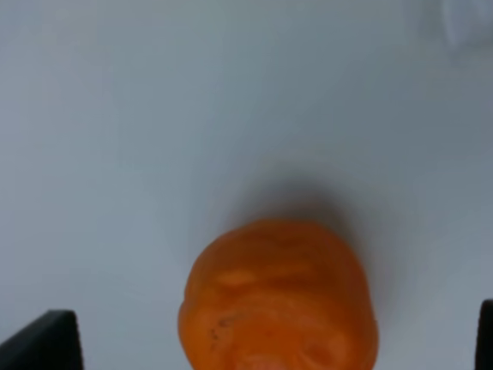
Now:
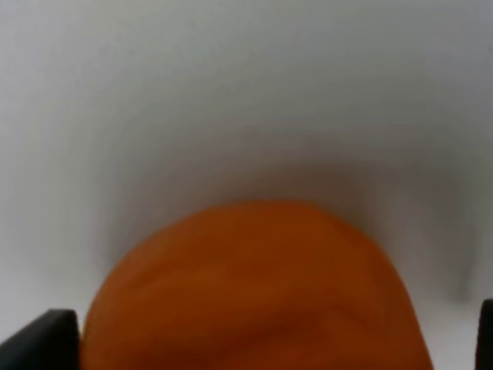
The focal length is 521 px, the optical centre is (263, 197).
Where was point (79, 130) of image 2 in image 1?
[186, 176]
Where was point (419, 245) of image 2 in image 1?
[375, 265]
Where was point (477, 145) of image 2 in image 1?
[407, 206]
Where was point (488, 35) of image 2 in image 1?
[411, 146]
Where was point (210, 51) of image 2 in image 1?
[263, 140]
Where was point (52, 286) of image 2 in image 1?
[154, 267]
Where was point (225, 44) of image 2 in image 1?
[271, 138]
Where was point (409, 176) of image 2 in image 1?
[369, 220]
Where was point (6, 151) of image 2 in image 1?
[145, 184]
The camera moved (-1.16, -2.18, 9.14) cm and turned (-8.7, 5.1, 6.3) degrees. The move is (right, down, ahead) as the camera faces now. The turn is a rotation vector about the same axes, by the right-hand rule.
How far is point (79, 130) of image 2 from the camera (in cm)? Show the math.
In image 1: (186, 176)
Lens distortion: small
With the camera's turn undone = (186, 176) rotated by (8.7, -5.1, -6.3) degrees = (130, 106)
Disparity in x = 130 − 79 = 51 px
Pixels from centre = 130 − 263 = -133 px
Depth = (focal length × move right − pixels from centre × move ahead) / disparity = (521 × (-1.16) − (-133) × 9.14) / 51 = (-604.36 − (-1215.62)) / 51 = 611.26 / 51 = 12.0 cm
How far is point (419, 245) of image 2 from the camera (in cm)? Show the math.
In image 1: (375, 265)
Lens distortion: small
With the camera's turn undone = (375, 265) rotated by (8.7, -5.1, -6.3) degrees = (329, 175)
Disparity in x = 329 − 419 = -90 px
Pixels from centre = 329 − 263 = 66 px
Depth = (focal length × move right − pixels from centre × move ahead) / disparity = (521 × (-1.16) − 66 × 9.14) / (-90) = (-604.36 − 603.24) / (-90) = -1207.6 / (-90) = 13.4 cm
